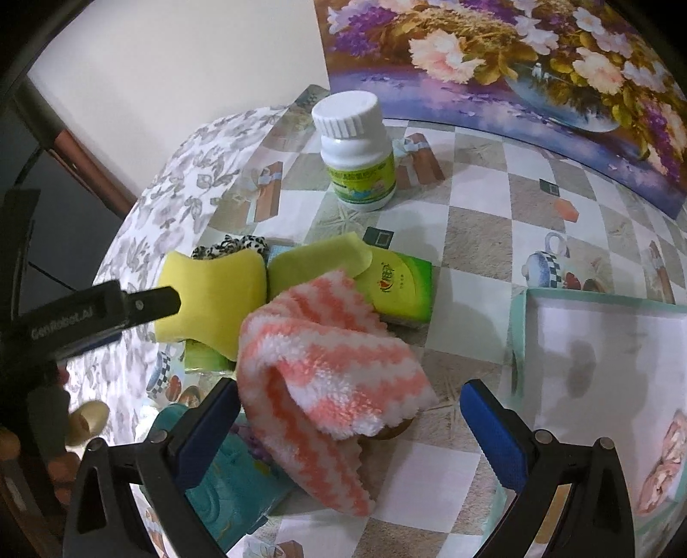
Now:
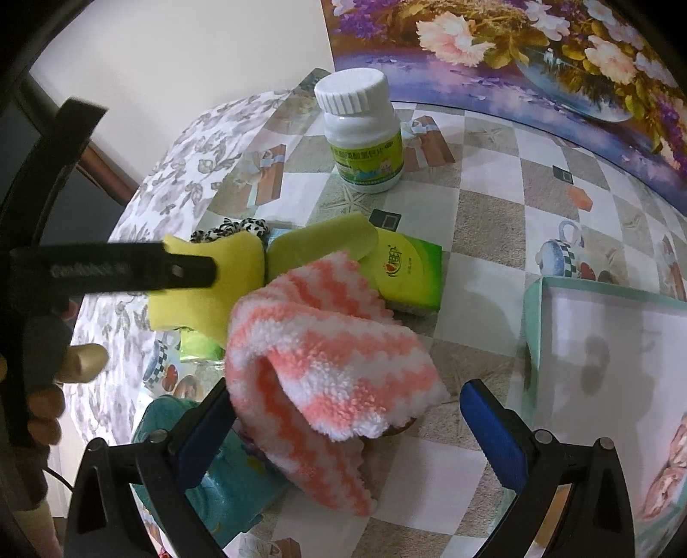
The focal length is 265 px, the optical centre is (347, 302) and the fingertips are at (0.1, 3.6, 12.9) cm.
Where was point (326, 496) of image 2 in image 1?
[327, 495]
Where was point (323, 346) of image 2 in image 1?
[325, 357]
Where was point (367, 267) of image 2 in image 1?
[362, 283]
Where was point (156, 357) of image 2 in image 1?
[159, 368]
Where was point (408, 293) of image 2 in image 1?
[401, 307]
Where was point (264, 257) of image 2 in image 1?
[265, 274]
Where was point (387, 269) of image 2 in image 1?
[380, 285]
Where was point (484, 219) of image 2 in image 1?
[472, 234]
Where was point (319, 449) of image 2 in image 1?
[321, 450]
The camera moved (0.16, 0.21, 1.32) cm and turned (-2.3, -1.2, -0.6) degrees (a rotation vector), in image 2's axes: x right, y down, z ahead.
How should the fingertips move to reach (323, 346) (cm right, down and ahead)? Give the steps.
In image 1: (325, 357)
Lens distortion: small
With the camera's turn undone = (325, 357) rotated by (2.3, 1.2, 0.6) degrees = (330, 346)
Disparity in x = 330 - 323 = 7 px, too small to triangulate
Depth ≈ 8.1 cm
Right of the camera = (x - centre x) * depth / focal length = (323 - 347) * 8.1 / 265 = -0.7 cm
Down from the camera = (y - centre y) * depth / focal length = (346 - 302) * 8.1 / 265 = 1.3 cm
From the fingertips = (right, down, depth) - fingertips = (-0.7, 1.3, 8.1) - (0.1, 3.6, 12.9) = (-0.8, -2.3, -4.8) cm
Between the fingers? no
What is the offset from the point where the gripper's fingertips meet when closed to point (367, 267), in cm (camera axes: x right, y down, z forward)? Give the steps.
In image 1: (362, 283)
Lens distortion: small
With the camera's turn undone = (362, 283) rotated by (2.3, 1.2, 0.6) degrees = (368, 272)
Disparity in y = 272 - 267 = 5 px, too small to triangulate
Depth ≈ 15.5 cm
Right of the camera = (x - centre x) * depth / focal length = (367 - 347) * 15.5 / 265 = 1.2 cm
Down from the camera = (y - centre y) * depth / focal length = (267 - 302) * 15.5 / 265 = -2.0 cm
From the fingertips = (right, down, depth) - fingertips = (1.2, -2.0, 15.5) - (0.1, 3.6, 12.9) = (1.1, -5.6, 2.6) cm
Between the fingers? no
